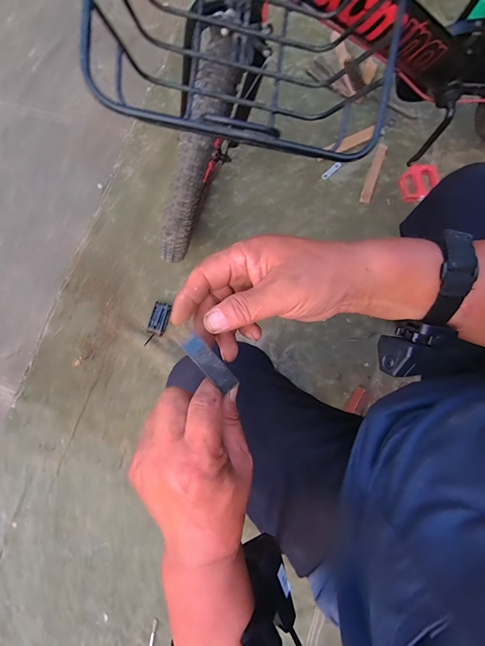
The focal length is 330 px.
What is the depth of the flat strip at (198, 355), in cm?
24.5
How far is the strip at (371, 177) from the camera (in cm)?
93.2
